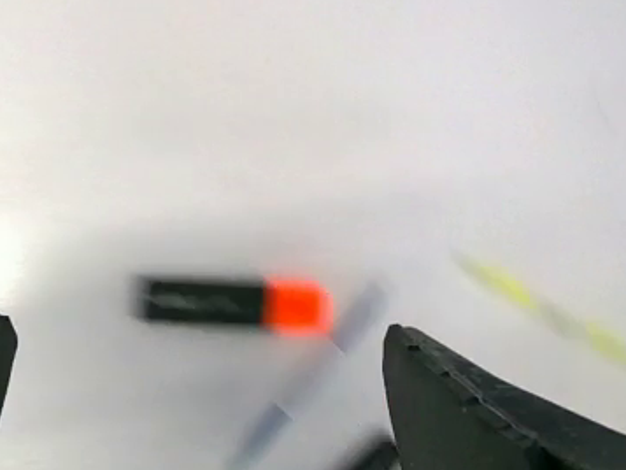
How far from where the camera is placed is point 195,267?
37.9cm

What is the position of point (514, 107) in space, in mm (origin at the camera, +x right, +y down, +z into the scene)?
(128, -82, 468)

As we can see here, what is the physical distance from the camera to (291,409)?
39.2cm

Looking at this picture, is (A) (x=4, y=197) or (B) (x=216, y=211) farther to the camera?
(B) (x=216, y=211)

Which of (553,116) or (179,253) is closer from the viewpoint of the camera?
(179,253)

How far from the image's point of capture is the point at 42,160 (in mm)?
353

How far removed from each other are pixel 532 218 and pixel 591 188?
52 mm

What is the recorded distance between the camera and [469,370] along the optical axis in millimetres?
115

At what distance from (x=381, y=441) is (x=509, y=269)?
0.14 metres

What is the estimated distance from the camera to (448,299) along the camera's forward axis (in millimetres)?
437

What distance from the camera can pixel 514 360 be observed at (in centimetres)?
45.0

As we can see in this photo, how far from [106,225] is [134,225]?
0.60 inches

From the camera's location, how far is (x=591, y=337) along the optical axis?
47.3 cm

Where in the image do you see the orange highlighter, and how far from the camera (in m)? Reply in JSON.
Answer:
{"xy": [234, 302], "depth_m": 0.370}

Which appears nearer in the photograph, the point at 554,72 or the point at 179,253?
the point at 179,253

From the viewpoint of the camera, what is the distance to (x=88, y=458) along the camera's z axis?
34.8cm

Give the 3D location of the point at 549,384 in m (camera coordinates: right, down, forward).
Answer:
(0.149, 0.096, 0.458)

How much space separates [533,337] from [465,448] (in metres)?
0.38
